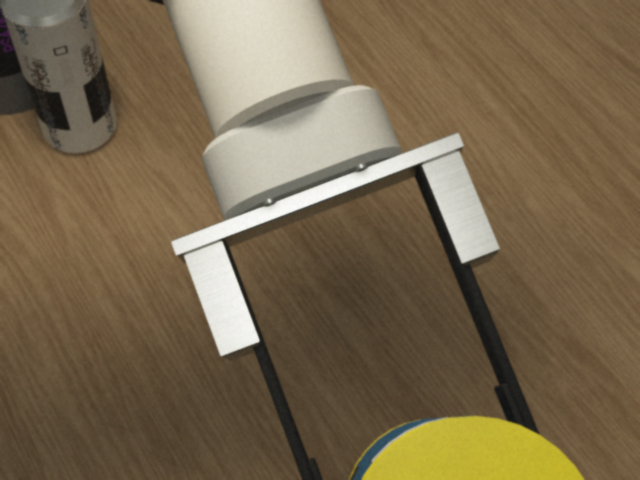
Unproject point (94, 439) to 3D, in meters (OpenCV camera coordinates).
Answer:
(-0.136, 0.120, 0.680)

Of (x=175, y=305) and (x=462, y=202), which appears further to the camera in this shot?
(x=175, y=305)

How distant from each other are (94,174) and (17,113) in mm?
82

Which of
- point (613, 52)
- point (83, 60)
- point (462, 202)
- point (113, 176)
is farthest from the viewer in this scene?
point (613, 52)

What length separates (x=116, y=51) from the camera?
84.9 cm

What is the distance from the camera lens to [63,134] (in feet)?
2.542

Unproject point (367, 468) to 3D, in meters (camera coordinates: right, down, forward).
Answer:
(0.013, 0.065, 0.320)

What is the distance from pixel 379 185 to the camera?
407 mm

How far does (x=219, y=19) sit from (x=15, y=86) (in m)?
0.442

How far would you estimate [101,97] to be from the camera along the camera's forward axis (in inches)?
30.09

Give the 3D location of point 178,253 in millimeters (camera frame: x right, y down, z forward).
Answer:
(-49, 5, 393)

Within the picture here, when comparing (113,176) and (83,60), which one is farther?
(113,176)

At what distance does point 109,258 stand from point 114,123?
0.352 ft

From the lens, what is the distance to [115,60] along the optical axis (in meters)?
0.844

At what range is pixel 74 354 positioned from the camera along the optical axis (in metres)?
0.711

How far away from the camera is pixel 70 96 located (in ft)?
2.435

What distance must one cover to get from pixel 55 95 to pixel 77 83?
1.7 centimetres

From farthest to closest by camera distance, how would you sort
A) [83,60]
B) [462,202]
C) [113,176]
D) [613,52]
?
[613,52]
[113,176]
[83,60]
[462,202]

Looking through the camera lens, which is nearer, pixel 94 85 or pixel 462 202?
pixel 462 202

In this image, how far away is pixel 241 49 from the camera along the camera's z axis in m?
0.388

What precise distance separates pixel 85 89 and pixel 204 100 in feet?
1.189

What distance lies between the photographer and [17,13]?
687 millimetres

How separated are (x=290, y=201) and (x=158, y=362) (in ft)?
1.109
